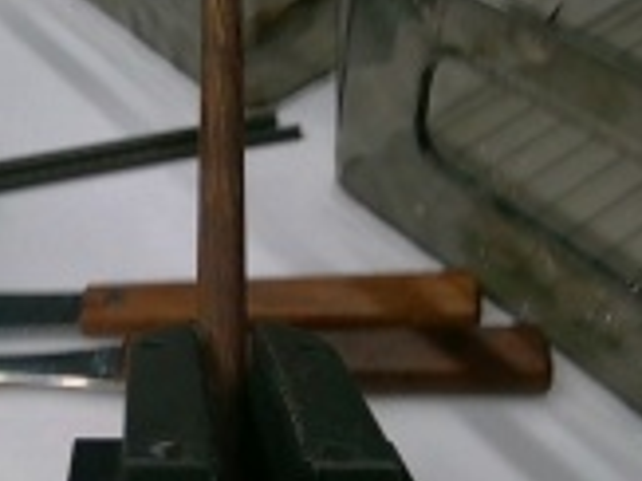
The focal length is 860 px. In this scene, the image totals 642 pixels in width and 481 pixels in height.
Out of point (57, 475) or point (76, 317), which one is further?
point (76, 317)

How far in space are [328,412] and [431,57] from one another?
5.12 inches

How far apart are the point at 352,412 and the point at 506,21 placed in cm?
11.5

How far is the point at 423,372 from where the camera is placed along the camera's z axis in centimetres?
20.0

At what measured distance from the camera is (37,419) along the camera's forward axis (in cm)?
19.9

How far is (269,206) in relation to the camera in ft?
0.820

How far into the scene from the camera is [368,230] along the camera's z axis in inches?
9.53

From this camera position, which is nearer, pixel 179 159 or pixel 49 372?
pixel 49 372

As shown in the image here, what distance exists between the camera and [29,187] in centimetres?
25.8

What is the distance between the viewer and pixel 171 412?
0.078m

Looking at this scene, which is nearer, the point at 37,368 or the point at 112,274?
the point at 37,368

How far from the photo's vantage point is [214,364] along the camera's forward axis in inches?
3.62

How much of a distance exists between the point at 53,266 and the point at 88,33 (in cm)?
11.7

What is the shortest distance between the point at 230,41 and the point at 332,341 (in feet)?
0.338

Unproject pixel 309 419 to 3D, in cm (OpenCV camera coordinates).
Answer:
(-0.1, 1.6, 7.8)

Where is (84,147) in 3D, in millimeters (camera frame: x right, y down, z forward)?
(-74, -30, 265)

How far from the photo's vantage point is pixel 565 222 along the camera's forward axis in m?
0.240

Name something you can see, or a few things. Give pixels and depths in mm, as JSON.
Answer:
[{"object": "brown wooden chopstick", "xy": [218, 151], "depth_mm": 101}]
